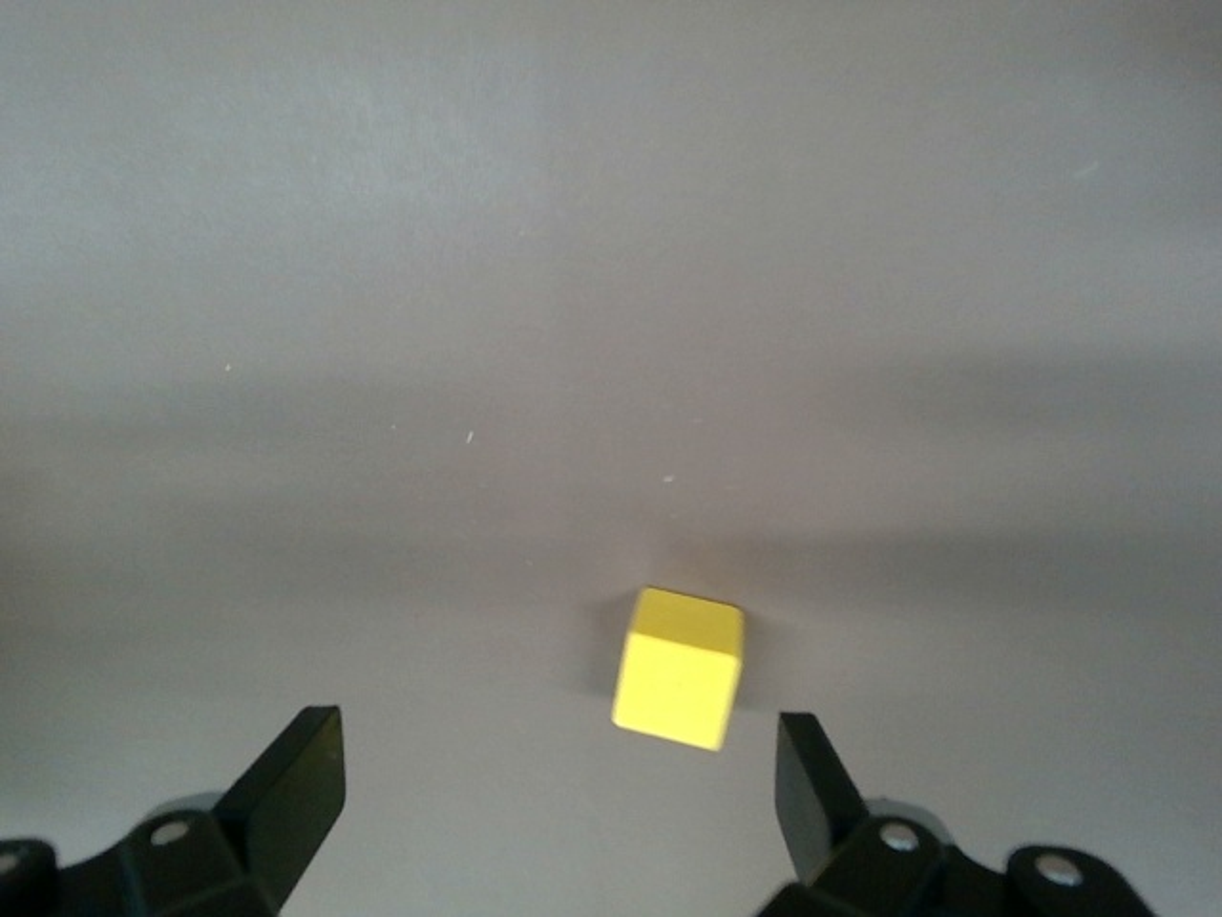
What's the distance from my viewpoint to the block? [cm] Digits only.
32
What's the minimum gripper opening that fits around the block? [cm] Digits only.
5
